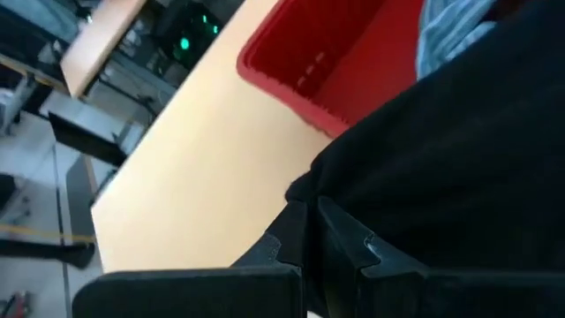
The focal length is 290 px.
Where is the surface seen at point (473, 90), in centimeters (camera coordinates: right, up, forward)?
(8.9, 3.4, 13.4)

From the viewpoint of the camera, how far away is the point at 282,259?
6.2 centimetres

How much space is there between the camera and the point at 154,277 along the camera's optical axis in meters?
0.035

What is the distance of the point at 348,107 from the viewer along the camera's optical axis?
588mm

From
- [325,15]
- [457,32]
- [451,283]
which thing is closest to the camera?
[451,283]

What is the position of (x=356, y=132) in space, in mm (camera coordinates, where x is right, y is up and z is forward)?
(32, 13, 127)

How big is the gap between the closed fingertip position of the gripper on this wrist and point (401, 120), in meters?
0.062

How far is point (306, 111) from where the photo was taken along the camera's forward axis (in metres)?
0.373

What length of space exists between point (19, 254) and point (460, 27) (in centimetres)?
325.7

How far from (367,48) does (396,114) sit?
1.812 ft

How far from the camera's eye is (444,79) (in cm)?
13.4

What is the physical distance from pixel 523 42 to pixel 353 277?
14.9cm

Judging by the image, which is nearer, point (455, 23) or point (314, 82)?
point (455, 23)

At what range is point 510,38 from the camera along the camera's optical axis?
0.136m

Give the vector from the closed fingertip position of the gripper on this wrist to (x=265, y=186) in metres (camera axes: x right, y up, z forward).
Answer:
(-0.053, -0.035, 0.520)

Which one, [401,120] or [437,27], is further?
[437,27]

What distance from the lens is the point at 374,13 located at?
0.635 metres

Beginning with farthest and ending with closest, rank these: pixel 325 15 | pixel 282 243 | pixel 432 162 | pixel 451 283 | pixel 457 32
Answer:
pixel 325 15
pixel 457 32
pixel 432 162
pixel 282 243
pixel 451 283

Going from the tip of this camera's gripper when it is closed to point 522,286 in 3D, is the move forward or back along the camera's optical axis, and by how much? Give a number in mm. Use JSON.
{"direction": "back", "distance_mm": 75}

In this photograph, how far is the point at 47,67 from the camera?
2046 millimetres

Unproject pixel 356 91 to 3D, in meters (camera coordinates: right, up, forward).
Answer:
(0.148, 0.147, 0.593)

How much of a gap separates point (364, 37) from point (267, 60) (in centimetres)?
25.6

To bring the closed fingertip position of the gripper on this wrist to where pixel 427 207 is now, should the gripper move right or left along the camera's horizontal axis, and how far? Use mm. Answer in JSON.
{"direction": "right", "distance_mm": 55}

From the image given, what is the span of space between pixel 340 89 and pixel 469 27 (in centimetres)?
27.3

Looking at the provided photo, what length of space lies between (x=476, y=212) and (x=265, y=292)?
13.2cm

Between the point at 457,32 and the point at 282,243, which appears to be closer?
the point at 282,243

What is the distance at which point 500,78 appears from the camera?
0.442 feet
